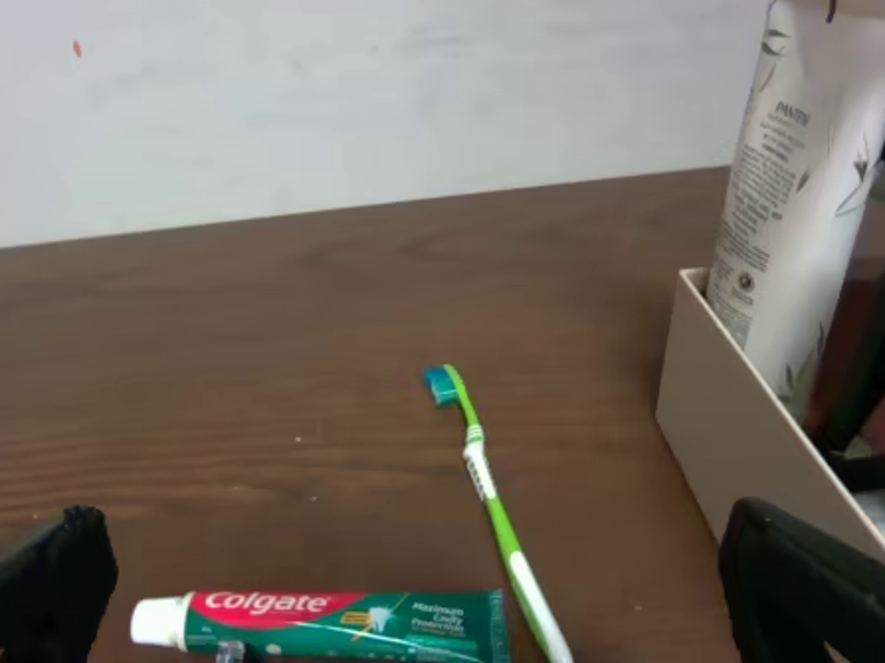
**Question:** If the photo were a map with north at the top, would the white tube be south of the toothpaste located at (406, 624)?
**Answer:** No

**Question:** Turning the camera which way, left or right, would succeed in moving the white tube toward the centre of the frame?
**Answer:** Right

**Question:** Which edge of the white tube, left or right as the camera sees it, should a person grab to hold it at the end nearest the gripper?
**Answer:** Left

